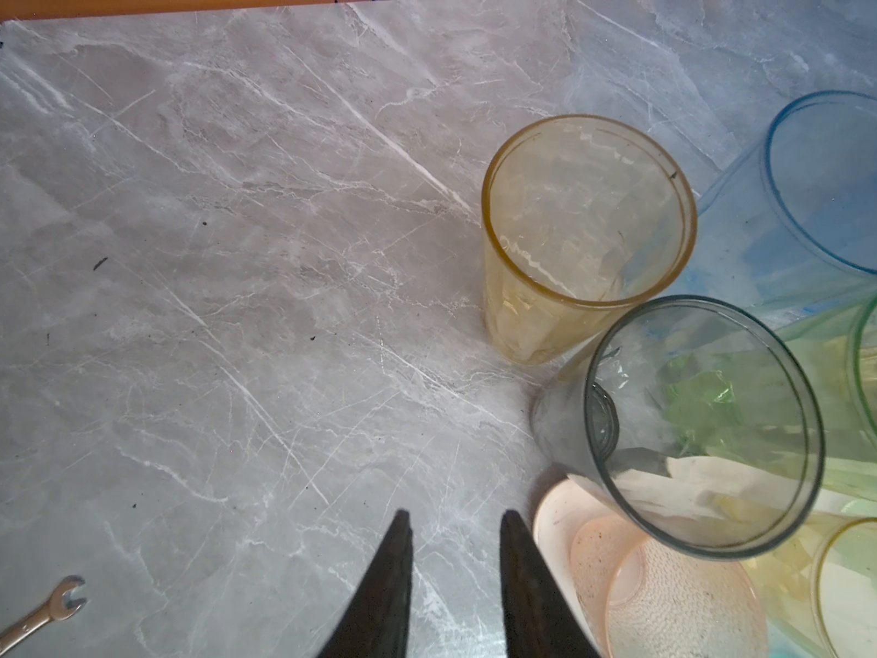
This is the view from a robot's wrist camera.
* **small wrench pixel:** (30, 621)
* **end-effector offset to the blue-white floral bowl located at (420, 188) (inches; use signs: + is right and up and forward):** not in frame
